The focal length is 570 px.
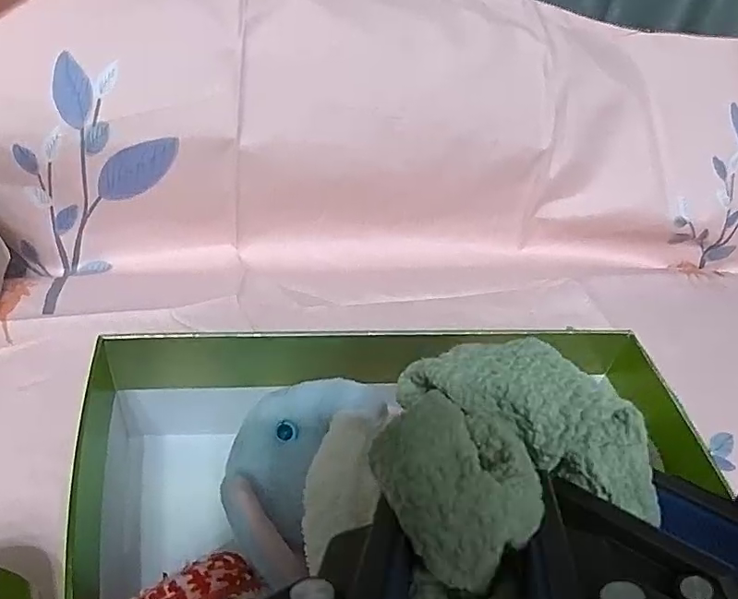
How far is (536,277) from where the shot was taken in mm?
453

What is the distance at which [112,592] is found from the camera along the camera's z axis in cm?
18.3

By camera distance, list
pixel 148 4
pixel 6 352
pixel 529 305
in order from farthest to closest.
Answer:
pixel 529 305 → pixel 148 4 → pixel 6 352

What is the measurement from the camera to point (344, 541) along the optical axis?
0.093m

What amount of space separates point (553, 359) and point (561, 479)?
0.100 ft

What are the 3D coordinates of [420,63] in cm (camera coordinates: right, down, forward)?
(3.2, -17.4, 39.1)

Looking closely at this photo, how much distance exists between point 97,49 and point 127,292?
0.165 meters

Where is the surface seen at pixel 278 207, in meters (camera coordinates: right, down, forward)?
(-0.067, -0.067, 0.405)

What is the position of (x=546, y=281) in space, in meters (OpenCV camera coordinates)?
(0.140, -0.016, 0.435)

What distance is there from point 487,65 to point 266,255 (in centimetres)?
22.1

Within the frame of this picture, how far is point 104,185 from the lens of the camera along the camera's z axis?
0.355m

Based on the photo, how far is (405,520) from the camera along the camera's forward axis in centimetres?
9.4

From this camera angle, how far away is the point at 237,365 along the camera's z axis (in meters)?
0.245

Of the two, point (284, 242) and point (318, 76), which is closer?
point (318, 76)

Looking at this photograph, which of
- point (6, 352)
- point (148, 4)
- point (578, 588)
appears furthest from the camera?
point (148, 4)

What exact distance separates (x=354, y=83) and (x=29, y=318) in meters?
0.264

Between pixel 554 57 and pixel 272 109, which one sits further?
pixel 554 57

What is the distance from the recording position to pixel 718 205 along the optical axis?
0.479 meters

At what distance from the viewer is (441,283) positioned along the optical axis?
42.9 centimetres

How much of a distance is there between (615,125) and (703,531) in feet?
1.414

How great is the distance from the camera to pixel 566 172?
45.5cm

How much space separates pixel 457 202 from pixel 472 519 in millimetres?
376

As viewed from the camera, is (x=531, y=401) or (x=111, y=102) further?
(x=111, y=102)
